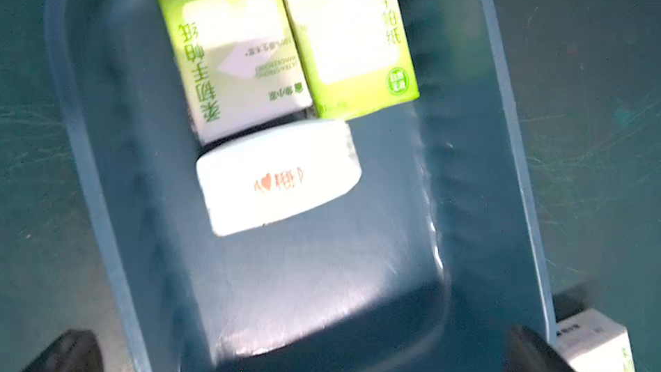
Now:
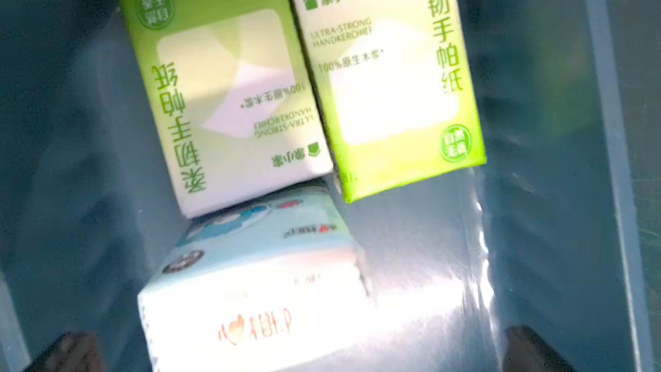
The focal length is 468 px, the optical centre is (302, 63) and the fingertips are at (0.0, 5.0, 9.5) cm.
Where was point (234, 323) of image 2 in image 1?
[264, 179]
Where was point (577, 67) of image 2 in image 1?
[475, 29]
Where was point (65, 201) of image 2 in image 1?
[110, 130]
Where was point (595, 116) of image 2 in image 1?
[489, 63]
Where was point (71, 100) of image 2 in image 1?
[106, 60]
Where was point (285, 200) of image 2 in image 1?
[279, 125]
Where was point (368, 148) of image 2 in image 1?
[336, 86]
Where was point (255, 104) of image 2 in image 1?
[256, 53]
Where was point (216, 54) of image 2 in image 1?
[227, 16]
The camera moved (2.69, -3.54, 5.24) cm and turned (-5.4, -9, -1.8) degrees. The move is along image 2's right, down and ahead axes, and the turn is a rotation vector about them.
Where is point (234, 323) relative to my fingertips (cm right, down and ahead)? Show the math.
Same point in image 1: (264, 179)
Lens distortion: small
With the camera's turn undone = (264, 179) rotated by (5.4, 9, 1.8) degrees = (335, 133)
Parallax in y = 133 − 323 = -190 px
Pixels from centre = 133 − 63 = 70 px
Depth = (focal length × move down − pixels from centre × move ahead) ÷ parallax = (468 × (-3.54) − 70 × 5.24) ÷ (-190) = (-1656.72 − 366.8) ÷ (-190) = -2023.52 ÷ (-190) = 10.7 cm
Right of the camera ≈ -1.6 cm
Down from the camera ≈ 5.5 cm
Offset = (right, down, depth) − fingertips = (-1.6, 5.5, 10.7) − (0.0, 5.0, 9.5) = (-1.6, 0.5, 1.2) cm
Between the fingers? maybe
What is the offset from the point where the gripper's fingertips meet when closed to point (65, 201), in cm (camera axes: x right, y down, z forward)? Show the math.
Same point in image 1: (110, 130)
Lens distortion: small
With the camera's turn undone = (110, 130) rotated by (5.4, 9, 1.8) degrees = (191, 79)
Parallax in x = 191 − 65 = 126 px
Pixels from centre = 191 − 302 = -111 px
Depth = (focal length × move right − pixels from centre × move ahead) ÷ parallax = (468 × 2.69 − (-111) × 5.24) ÷ 126 = (1258.92 − (-581.64)) ÷ 126 = 1840.56 ÷ 126 = 14.6 cm
Right of the camera ≈ -7.4 cm
Down from the camera ≈ 4.0 cm
Offset = (right, down, depth) − fingertips = (-7.4, 4.0, 14.6) − (0.0, 5.0, 9.5) = (-7.4, -1.0, 5.1) cm
Between the fingers? no
